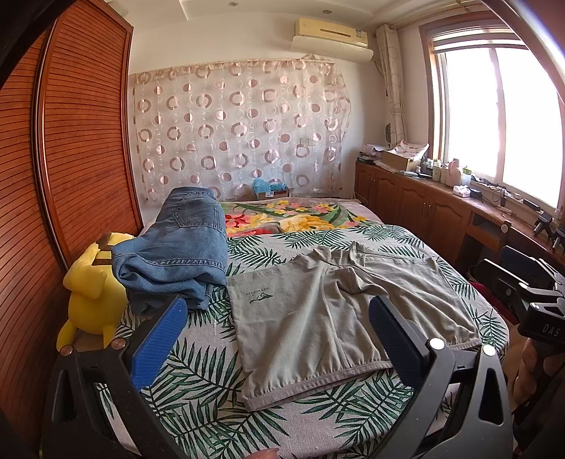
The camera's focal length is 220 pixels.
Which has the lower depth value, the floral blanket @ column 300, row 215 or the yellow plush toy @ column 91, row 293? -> the yellow plush toy
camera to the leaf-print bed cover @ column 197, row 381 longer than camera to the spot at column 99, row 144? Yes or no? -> no
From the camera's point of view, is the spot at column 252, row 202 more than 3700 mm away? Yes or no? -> no
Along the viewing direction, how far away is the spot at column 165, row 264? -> approximately 280 mm
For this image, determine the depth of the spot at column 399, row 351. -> approximately 69 mm
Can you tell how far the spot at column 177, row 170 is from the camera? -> approximately 1957 mm
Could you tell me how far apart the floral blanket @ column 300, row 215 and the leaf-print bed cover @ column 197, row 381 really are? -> approximately 1184 mm
